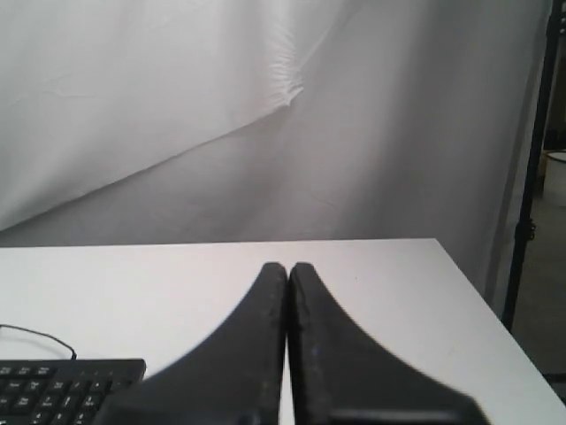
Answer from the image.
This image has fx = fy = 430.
- gripper translation to the keyboard at (42,391) (inches; positive means left and down and forward): [+8.9, +9.7, +8.9]
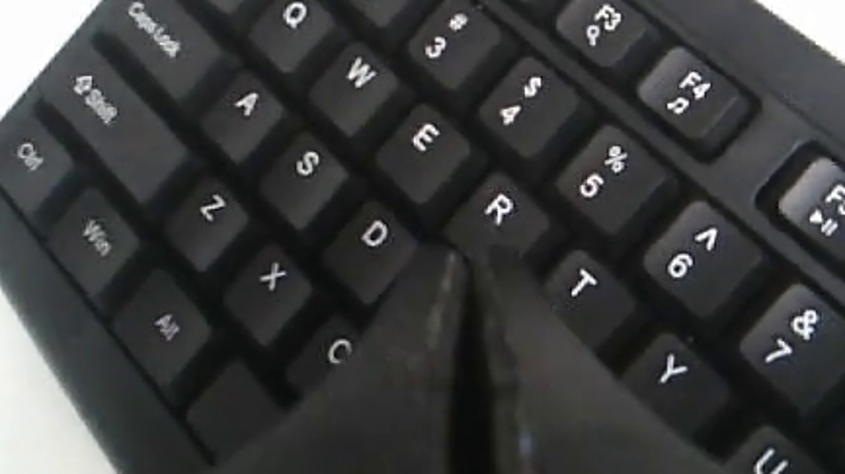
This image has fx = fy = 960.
- gripper translation to the keyboard at (393,36) (inches; positive means left and down and forward): [+0.5, -0.8, +2.9]
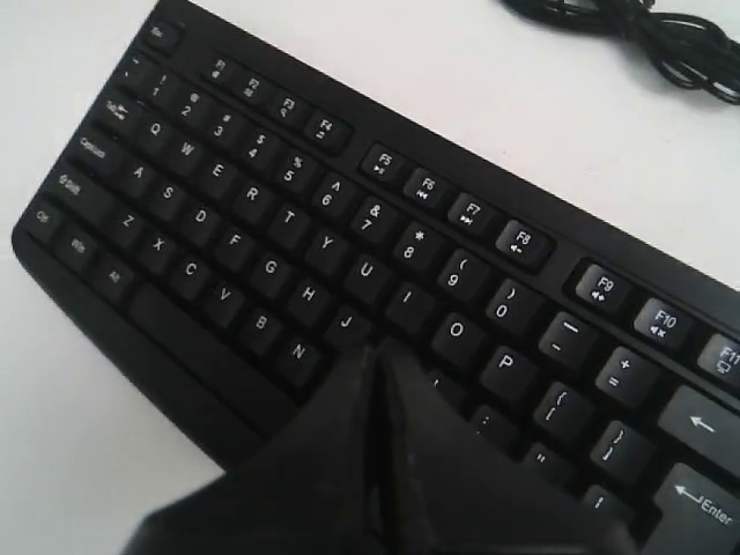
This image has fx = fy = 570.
- gripper translation to the keyboard at (239,220) (inches; count left and down and forward as positive): [+2.0, -0.3, +4.5]
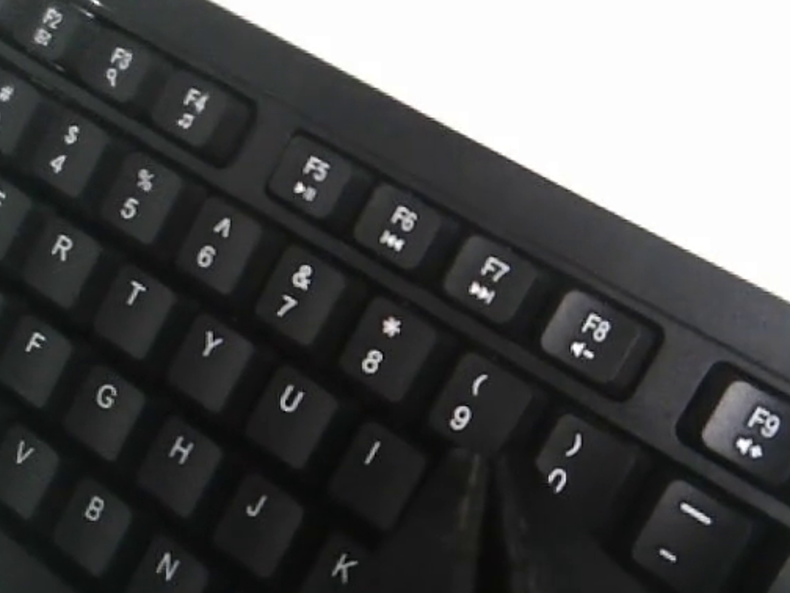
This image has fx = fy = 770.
- gripper translation to the keyboard at (267,291) (inches; positive means left and down and forward): [+1.6, -1.2, +1.3]
